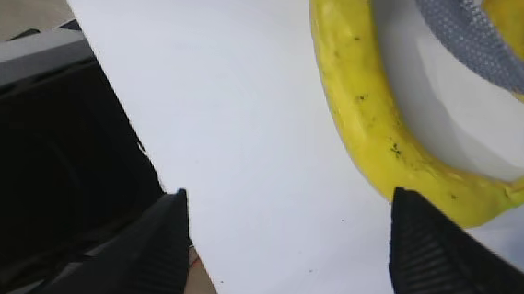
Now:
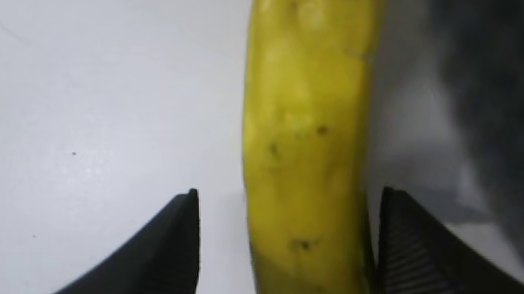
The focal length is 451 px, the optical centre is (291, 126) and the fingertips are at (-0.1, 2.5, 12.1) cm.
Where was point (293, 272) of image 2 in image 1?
[359, 113]
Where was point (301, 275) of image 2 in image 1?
[363, 114]
